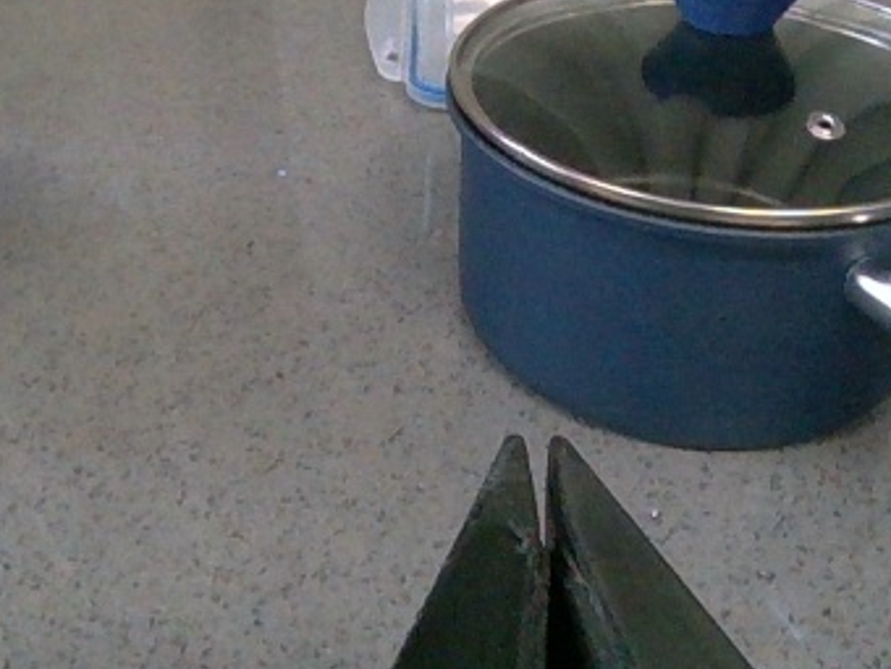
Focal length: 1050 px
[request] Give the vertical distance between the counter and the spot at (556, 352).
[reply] About 0.025 metres
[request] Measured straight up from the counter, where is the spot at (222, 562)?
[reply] About 0.000 metres
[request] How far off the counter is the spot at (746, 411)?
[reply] About 0.020 metres
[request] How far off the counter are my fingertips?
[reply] About 0.152 metres
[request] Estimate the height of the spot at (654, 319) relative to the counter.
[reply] About 0.051 metres
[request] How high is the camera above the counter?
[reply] About 0.226 metres
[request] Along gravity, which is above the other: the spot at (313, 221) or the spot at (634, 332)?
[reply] The spot at (634, 332)
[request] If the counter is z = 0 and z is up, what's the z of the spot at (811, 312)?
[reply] About 0.058 metres
